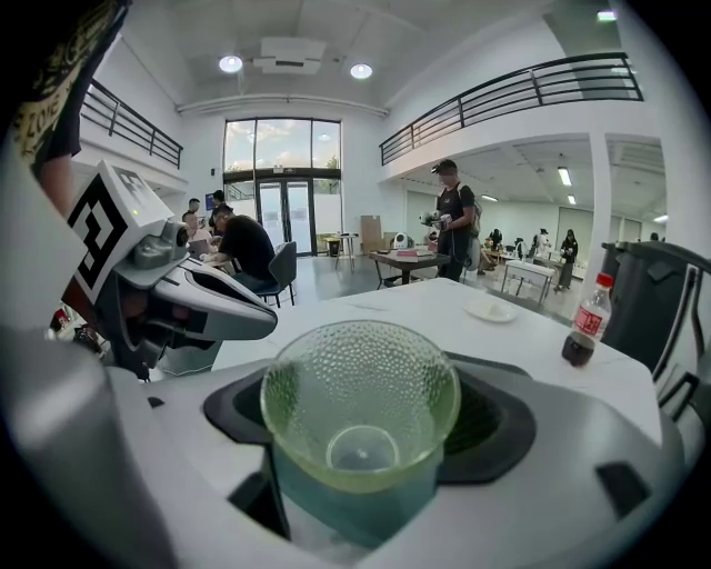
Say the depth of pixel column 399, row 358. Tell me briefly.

The scene depth at pixel column 399, row 358 is 0.10 m.

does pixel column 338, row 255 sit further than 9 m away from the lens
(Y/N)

N

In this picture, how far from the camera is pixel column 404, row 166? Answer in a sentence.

Pixel column 404, row 166 lies at roughly 3.82 m from the camera.

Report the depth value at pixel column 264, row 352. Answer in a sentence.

Pixel column 264, row 352 has a depth from the camera of 0.26 m.

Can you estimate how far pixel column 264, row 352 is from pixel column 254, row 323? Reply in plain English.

Straight-line distance, pixel column 254, row 323 to pixel column 264, row 352: 0.18 m.

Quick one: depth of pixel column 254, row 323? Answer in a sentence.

Seen from the camera, pixel column 254, row 323 lies at a depth of 0.12 m.

